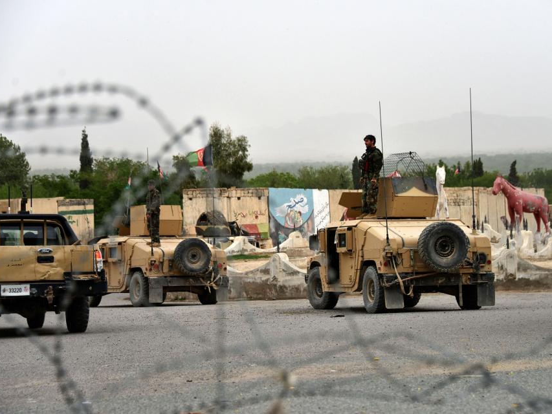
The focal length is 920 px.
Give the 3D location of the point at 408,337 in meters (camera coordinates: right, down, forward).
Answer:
(1.55, 1.53, 10.74)

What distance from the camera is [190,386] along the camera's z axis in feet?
24.0

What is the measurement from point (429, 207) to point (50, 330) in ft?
24.4

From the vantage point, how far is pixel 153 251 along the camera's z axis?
67.8ft

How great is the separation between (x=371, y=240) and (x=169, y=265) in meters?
6.23

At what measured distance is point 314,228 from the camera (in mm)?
61512

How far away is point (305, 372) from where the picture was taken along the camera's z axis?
7975 millimetres

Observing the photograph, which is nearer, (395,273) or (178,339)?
(178,339)

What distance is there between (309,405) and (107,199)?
3342 mm

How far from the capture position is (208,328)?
13.2 meters

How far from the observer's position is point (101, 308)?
71.3 ft

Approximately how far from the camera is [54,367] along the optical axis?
29.4ft

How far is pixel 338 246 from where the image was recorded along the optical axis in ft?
55.8

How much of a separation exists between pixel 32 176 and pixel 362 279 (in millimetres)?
11800

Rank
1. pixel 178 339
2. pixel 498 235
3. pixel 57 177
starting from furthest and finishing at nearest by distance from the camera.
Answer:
pixel 498 235 > pixel 178 339 > pixel 57 177

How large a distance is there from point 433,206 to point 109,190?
11258 millimetres

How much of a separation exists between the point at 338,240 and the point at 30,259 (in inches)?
245

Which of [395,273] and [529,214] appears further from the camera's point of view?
[529,214]

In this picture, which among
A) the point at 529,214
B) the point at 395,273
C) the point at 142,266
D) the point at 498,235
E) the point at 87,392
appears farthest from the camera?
the point at 529,214

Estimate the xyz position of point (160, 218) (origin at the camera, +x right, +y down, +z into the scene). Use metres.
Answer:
(-2.82, 0.29, 22.27)

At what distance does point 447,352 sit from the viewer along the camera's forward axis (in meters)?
9.17

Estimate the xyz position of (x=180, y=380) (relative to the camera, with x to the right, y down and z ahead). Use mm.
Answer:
(-808, 1461, 7733)
